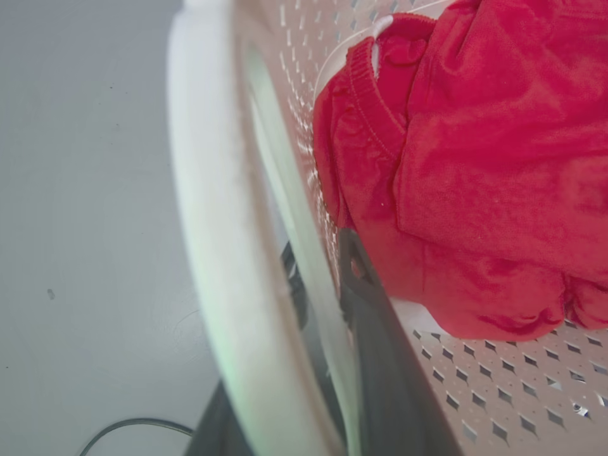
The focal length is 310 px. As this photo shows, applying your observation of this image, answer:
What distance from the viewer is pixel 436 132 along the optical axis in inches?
6.25

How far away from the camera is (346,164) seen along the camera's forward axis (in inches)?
6.93

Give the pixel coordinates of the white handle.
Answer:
(213, 221)

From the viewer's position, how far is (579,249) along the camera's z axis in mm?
149

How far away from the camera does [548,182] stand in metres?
0.147

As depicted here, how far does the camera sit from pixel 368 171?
0.572ft

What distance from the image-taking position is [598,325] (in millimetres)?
169

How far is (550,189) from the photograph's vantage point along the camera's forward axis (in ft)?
0.483
